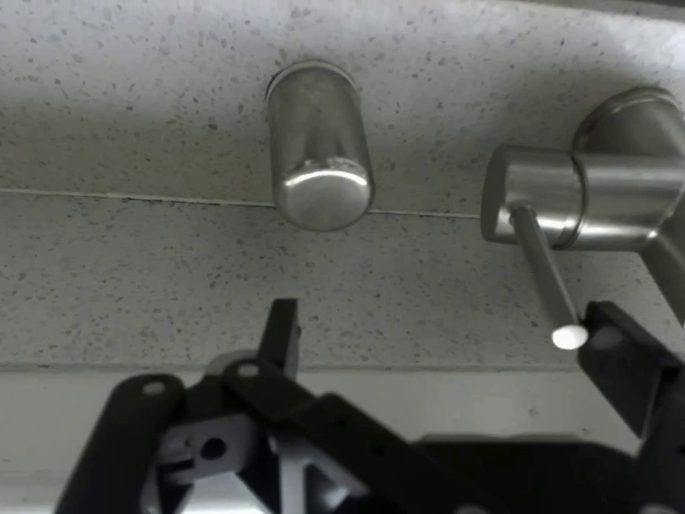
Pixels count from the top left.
**Question:** Give the 3D distance separating the metal cap located at (320,149) and the thin faucet handle located at (546,275). Use mm.
**Answer:** around 97 millimetres

**Question:** Range to pixel (215,162), in mm?
**Answer:** around 275 millimetres

**Question:** So how far away from us is pixel (592,390) in this picture, in mm?
**Answer:** around 253 millimetres

**Question:** Camera-wise, pixel (191,63) or the thin faucet handle located at (546,275), which is closer?
**Answer:** the thin faucet handle located at (546,275)

**Question:** How far is pixel (592,390) from pixel (191,63), in mm?
**Answer:** around 242 millimetres

**Question:** Which object lies further away from the lens, pixel (437,361) or the metal cap located at (320,149)?
**Answer:** pixel (437,361)

**Question:** What's nearer the camera in this picture, pixel (90,360) or pixel (33,227)?
**Answer:** pixel (90,360)

**Question:** From the camera, how far is pixel (129,50), in mm?
**Answer:** around 226 millimetres

